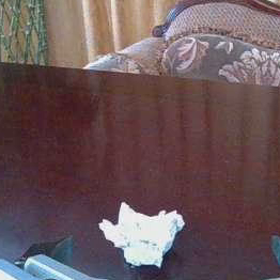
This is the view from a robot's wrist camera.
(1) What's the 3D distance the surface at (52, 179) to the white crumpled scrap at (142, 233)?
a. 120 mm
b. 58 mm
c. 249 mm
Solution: a
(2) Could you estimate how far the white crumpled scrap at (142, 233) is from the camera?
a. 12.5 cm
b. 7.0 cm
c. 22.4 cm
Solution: c
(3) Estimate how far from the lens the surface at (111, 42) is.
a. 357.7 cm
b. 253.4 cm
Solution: b
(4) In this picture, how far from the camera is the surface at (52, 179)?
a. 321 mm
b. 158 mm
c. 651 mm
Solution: a
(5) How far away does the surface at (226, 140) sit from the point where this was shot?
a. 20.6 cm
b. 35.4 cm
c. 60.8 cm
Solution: b
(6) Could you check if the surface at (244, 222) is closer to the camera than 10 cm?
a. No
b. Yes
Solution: a
